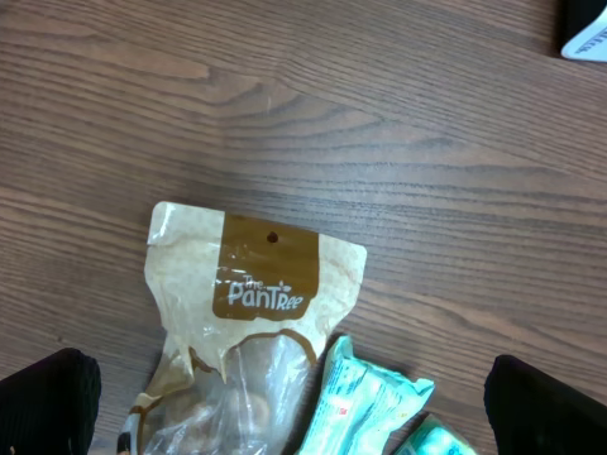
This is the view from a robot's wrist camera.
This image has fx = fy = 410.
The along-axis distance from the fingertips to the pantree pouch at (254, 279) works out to 14.3 cm.
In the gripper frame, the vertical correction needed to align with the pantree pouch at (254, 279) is 6.8 cm down.
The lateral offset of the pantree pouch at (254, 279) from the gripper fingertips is 2.0 cm left.
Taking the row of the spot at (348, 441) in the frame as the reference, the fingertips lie above it.
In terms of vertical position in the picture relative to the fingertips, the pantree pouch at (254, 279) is further up.
